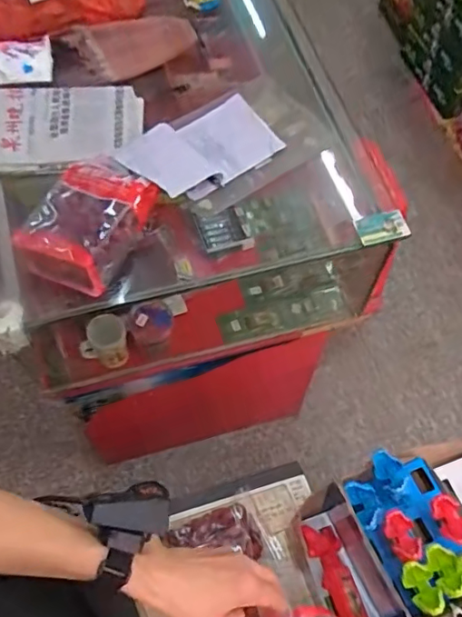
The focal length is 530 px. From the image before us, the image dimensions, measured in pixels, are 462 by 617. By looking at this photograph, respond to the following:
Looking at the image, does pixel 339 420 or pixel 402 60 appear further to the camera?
pixel 402 60

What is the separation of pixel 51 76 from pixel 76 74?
54mm

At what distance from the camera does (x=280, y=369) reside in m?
1.43

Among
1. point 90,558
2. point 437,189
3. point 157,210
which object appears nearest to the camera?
point 90,558

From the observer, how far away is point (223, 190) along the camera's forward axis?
946 mm

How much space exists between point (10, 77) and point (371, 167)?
86.0 centimetres

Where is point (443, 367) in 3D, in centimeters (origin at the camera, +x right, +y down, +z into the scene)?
(66.3, 19.7, 165.4)

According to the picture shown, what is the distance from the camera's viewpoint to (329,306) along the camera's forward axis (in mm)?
1119

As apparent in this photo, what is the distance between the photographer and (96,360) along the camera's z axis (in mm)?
1016

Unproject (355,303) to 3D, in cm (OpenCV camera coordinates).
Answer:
(25.8, 0.0, 111.8)

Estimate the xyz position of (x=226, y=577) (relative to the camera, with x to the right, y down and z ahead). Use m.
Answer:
(-0.004, 0.249, 0.451)

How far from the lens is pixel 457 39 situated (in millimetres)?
2033

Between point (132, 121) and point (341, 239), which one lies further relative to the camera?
point (132, 121)

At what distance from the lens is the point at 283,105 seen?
1.03 meters

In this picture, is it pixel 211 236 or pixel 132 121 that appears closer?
pixel 132 121

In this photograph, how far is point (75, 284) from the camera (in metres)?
0.84

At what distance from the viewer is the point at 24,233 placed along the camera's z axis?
834 millimetres

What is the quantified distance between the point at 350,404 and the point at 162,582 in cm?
126.7

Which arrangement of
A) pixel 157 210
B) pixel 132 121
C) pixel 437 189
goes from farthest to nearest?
pixel 437 189 > pixel 157 210 > pixel 132 121

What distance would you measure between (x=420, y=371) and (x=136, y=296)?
1112 millimetres

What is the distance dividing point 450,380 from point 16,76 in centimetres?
139.5

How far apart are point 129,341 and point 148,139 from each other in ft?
1.20

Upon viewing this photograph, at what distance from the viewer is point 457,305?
1775 mm
